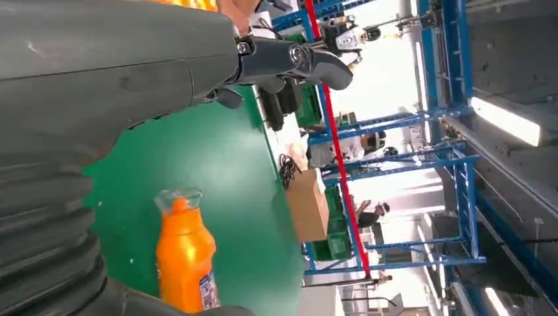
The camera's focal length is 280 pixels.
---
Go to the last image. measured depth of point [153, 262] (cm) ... 38
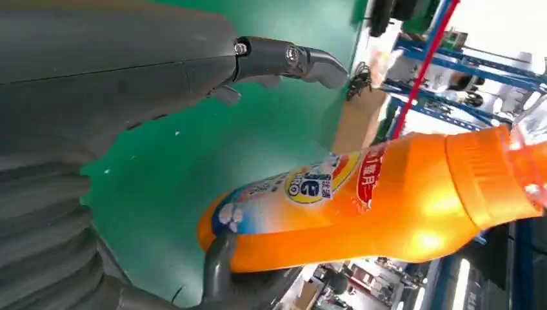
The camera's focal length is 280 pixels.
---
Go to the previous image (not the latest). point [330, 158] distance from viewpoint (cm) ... 279
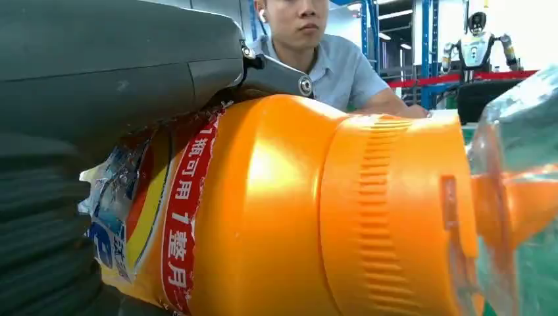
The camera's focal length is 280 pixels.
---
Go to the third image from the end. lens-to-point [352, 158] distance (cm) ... 288
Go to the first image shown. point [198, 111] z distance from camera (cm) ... 57
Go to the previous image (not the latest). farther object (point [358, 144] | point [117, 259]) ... point [358, 144]
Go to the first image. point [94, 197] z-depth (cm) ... 32
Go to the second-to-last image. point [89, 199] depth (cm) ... 28
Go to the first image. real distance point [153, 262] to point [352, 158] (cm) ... 265
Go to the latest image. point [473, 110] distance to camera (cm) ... 69
